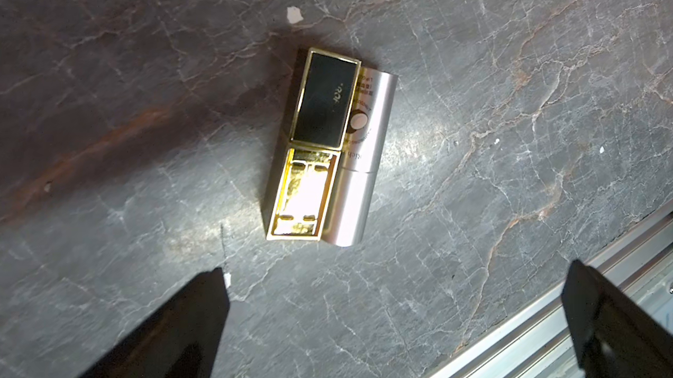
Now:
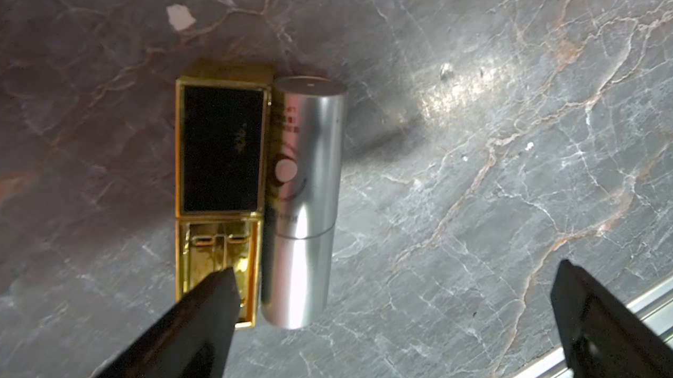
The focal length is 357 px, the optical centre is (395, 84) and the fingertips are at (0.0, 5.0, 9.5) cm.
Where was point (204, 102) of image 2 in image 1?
[321, 64]
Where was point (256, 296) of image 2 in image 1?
[323, 219]
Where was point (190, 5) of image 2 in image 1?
[302, 8]
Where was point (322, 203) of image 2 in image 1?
[374, 150]
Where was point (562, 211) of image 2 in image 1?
[516, 196]
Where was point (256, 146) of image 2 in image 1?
[346, 100]
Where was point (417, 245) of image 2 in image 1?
[419, 209]
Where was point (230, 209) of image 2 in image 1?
[322, 142]
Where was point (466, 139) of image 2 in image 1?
[458, 129]
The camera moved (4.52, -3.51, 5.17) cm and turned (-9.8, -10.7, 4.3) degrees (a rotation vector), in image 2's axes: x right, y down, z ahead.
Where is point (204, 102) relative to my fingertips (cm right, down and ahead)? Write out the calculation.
Same point in image 1: (321, 64)
Lens distortion: small
Without the rotation = (321, 64) rotated by (9.8, 10.7, -4.3) degrees = (384, 6)
Disparity in x = 384 - 204 = 180 px
Pixels from centre = 384 - 395 = -11 px
Depth = (focal length × move right - pixels from centre × move ahead) / disparity = (357 × 4.52 - (-11) × 5.17) / 180 = (1613.64 - (-56.87)) / 180 = 1670.51 / 180 = 9.3 cm
Right of the camera = (x - centre x) × depth / focal length = (204 - 395) × 9.3 / 357 = -5.0 cm
Down from the camera = (y - centre y) × depth / focal length = (102 - 84) × 9.3 / 357 = 0.5 cm
From the fingertips = (right, down, depth) - fingertips = (-5.0, 0.5, 9.3) - (0.0, 5.0, 9.5) = (-5.0, -4.5, -0.2) cm
Between the fingers? no
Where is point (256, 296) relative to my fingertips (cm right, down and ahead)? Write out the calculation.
Same point in image 1: (323, 219)
Lens distortion: small
Without the rotation = (323, 219) rotated by (9.8, 10.7, -4.3) degrees = (400, 153)
Disparity in x = 400 - 256 = 144 px
Pixels from centre = 400 - 395 = 5 px
Depth = (focal length × move right - pixels from centre × move ahead) / disparity = (357 × 4.52 - 5 × 5.17) / 144 = (1613.64 - 25.85) / 144 = 1587.79 / 144 = 11.0 cm
Right of the camera ≈ -4.3 cm
Down from the camera ≈ 6.1 cm
From the fingertips = (right, down, depth) - fingertips = (-4.3, 6.1, 11.0) - (0.0, 5.0, 9.5) = (-4.3, 1.1, 1.5) cm
Between the fingers? maybe
